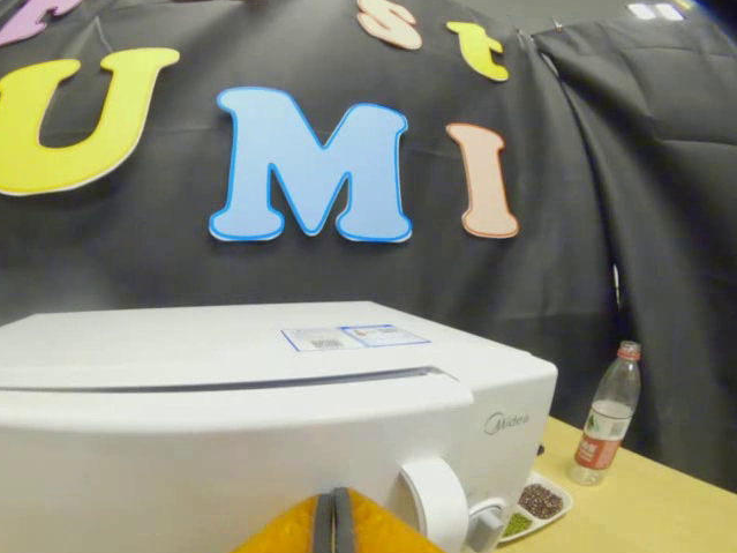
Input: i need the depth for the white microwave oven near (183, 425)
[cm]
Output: Approximately 10.4 cm
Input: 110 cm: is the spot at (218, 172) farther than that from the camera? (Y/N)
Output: N
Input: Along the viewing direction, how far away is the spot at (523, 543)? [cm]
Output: Approximately 28.5 cm
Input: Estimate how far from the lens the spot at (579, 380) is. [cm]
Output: Approximately 83.3 cm
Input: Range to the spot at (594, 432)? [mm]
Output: Approximately 397 mm
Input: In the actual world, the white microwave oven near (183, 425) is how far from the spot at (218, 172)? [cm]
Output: Approximately 50.3 cm
